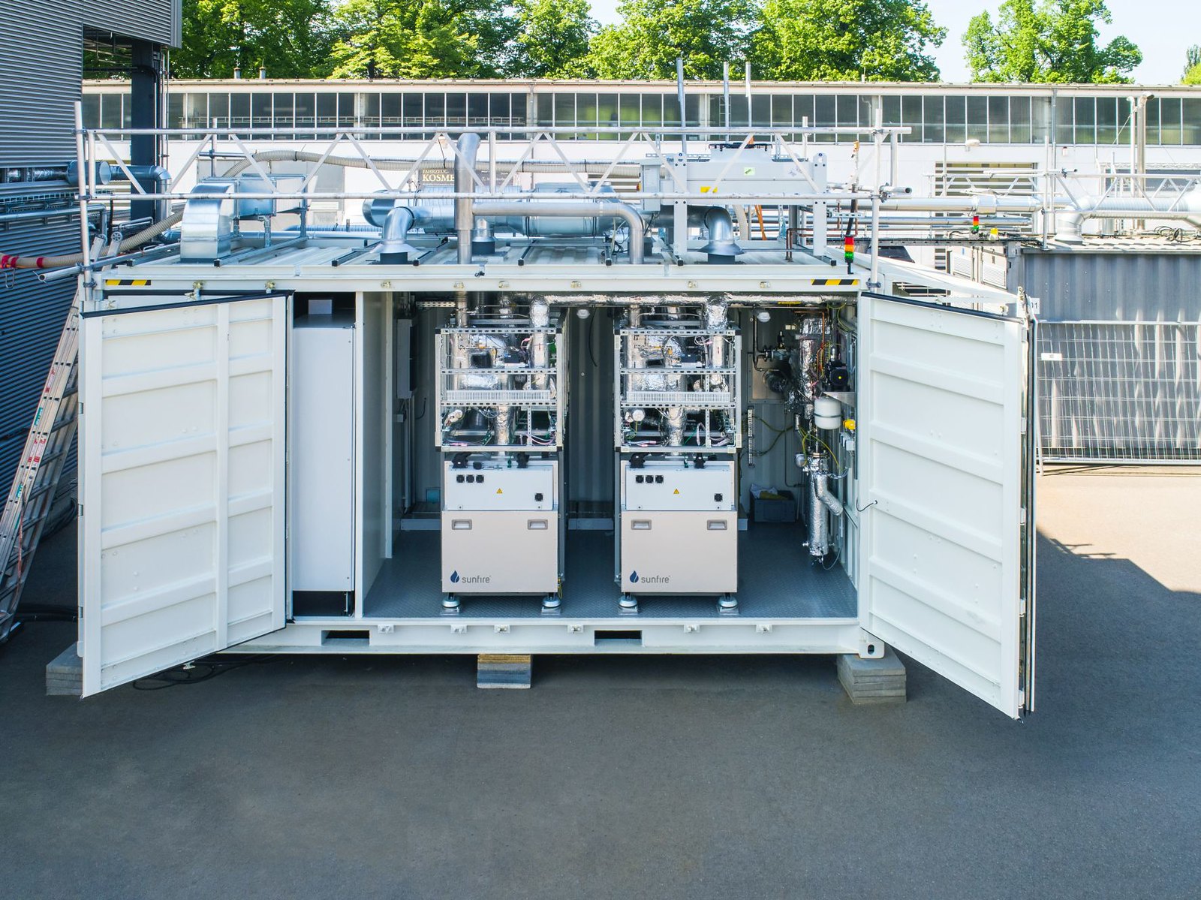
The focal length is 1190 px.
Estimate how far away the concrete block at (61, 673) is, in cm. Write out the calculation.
Edge pixels: (72, 643), (72, 695)
Real size: about 36.2 cm
Size in pixels = 695 - 643 = 52 px
Depth = focal length * real size / size in pixels = 1190 * 36.2 / 52 = 828.4 cm
